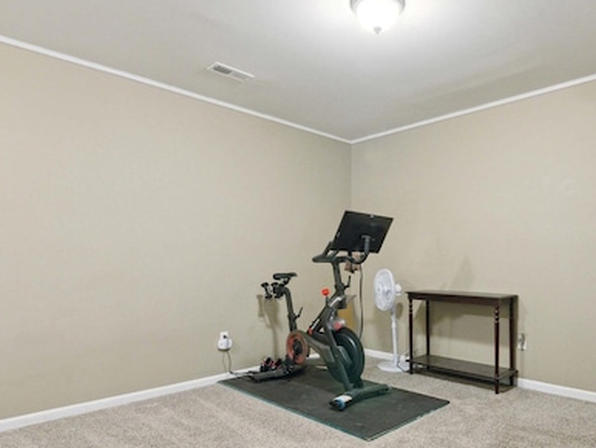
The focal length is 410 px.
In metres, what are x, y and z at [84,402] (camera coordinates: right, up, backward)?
(-1.59, -1.39, -3.39)

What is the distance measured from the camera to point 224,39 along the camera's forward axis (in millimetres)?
3130

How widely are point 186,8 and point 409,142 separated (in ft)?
8.67

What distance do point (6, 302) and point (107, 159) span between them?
1246mm

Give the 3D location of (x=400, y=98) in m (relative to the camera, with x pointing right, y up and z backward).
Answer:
(0.99, 1.15, -3.88)

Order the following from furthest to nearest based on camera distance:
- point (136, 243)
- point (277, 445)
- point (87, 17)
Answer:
point (136, 243)
point (87, 17)
point (277, 445)

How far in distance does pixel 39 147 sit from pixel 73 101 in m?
0.44

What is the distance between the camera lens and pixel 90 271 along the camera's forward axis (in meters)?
3.53

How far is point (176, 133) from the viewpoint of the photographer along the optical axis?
4058 millimetres

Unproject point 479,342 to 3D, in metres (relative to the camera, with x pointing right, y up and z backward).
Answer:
(1.78, -1.16, -3.70)

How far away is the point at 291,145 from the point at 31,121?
2.27m

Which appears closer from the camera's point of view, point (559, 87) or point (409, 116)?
point (559, 87)

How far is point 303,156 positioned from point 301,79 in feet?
4.31

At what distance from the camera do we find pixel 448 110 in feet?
13.4

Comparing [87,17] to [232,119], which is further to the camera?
[232,119]

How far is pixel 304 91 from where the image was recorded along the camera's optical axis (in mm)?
3933

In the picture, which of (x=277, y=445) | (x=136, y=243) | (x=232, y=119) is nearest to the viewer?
(x=277, y=445)

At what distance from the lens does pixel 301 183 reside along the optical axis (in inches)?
192

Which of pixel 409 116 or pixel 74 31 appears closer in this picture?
pixel 74 31

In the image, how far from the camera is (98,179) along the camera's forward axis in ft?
12.0

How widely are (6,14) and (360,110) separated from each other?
268 cm

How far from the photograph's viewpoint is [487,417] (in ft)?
8.74

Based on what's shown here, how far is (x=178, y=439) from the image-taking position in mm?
2744
